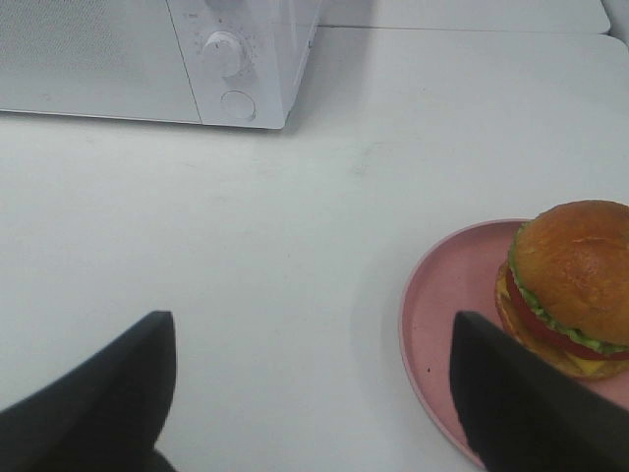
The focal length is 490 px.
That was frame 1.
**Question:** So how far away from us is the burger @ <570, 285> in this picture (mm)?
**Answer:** 306 millimeters.

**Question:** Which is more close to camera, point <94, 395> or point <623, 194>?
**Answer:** That would be point <94, 395>.

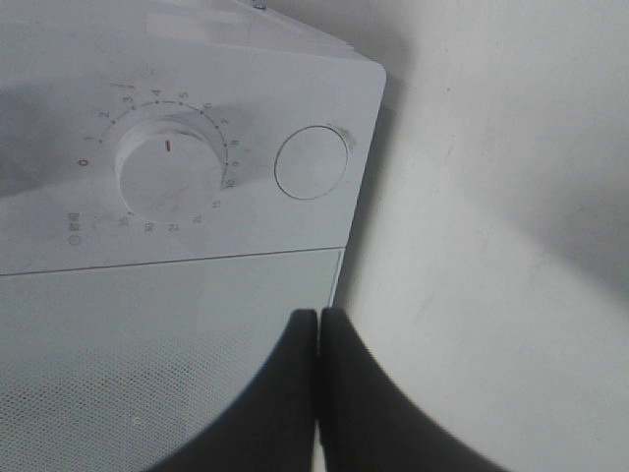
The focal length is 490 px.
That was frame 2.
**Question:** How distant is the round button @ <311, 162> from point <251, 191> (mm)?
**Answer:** Looks like 30 millimeters.

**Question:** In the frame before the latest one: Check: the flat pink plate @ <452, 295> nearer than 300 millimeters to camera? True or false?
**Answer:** False

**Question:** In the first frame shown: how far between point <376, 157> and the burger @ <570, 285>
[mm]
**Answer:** ~250 millimeters

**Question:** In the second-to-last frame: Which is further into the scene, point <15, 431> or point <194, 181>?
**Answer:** Point <194, 181> lies farther out.

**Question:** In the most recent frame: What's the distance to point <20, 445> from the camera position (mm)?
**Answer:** About 228 millimeters.

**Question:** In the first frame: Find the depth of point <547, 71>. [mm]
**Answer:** 600 millimeters, roughly.

